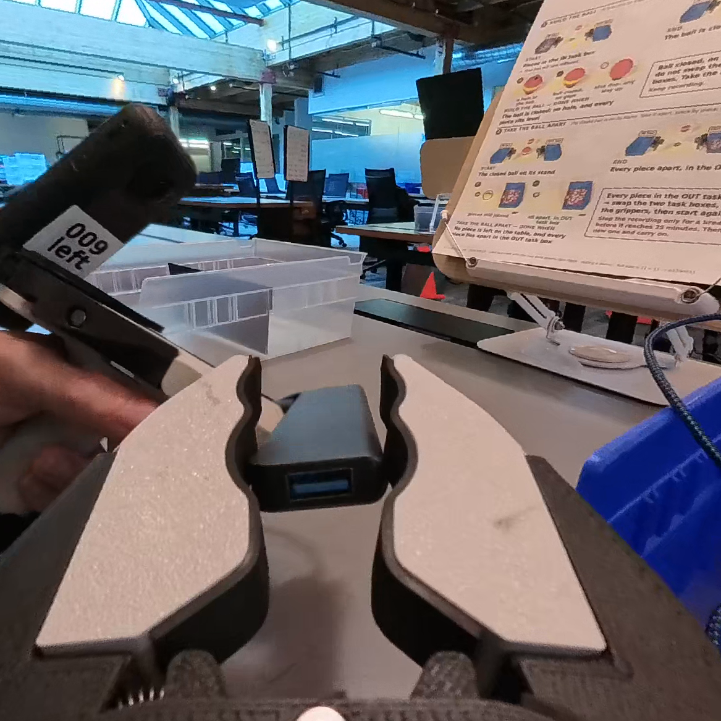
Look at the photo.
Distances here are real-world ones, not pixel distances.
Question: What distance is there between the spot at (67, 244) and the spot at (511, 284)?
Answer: Roughly 40.1 cm in a straight line.

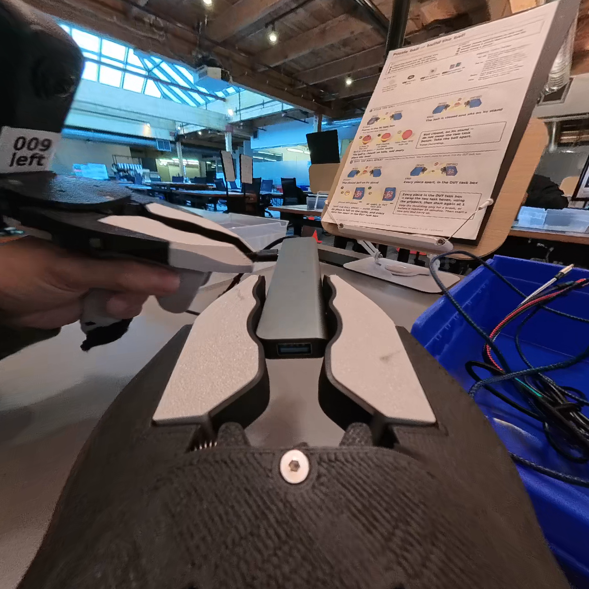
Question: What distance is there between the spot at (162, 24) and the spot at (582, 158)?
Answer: Roughly 821.0 cm in a straight line.

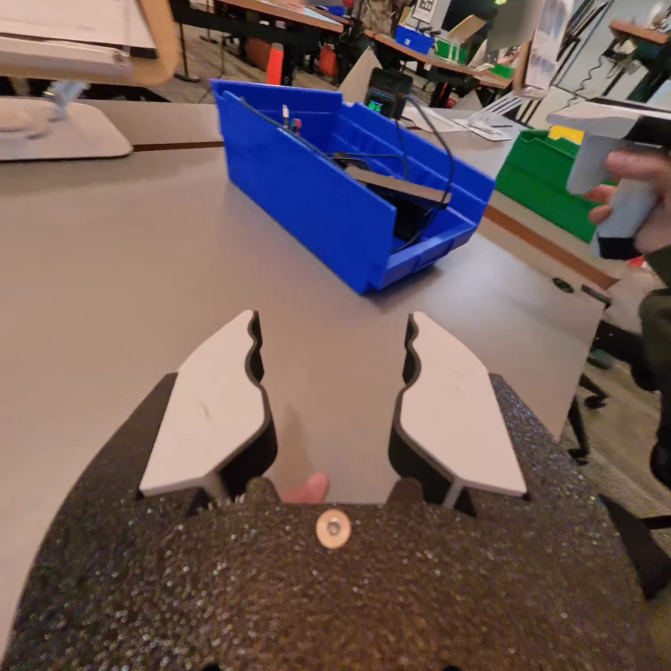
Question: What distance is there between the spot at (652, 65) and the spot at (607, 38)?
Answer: Roughly 392.5 cm in a straight line.

